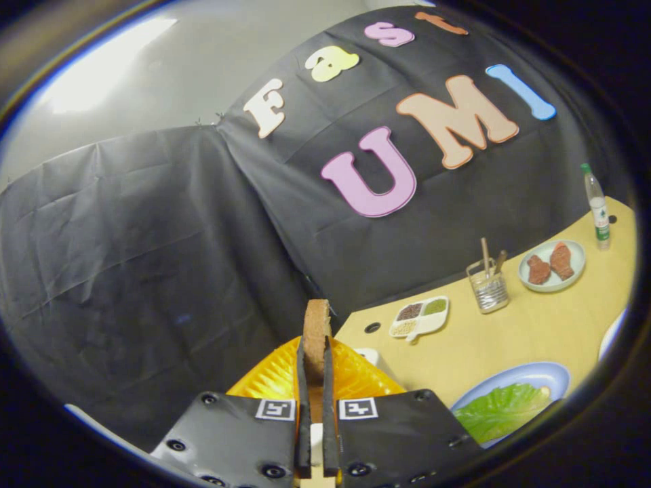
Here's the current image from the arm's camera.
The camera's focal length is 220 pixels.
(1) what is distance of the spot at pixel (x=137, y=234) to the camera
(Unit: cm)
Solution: Looks like 57.7 cm.
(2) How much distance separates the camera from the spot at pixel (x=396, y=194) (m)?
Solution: About 0.787 m.
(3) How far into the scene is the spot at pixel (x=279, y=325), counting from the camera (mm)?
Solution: 824 mm or so.
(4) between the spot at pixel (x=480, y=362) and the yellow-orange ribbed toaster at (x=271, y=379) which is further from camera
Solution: The spot at pixel (x=480, y=362), by depth.
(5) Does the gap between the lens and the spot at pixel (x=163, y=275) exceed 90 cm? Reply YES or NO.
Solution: NO.
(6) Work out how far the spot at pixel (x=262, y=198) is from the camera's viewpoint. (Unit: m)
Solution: The depth is 1.039 m.
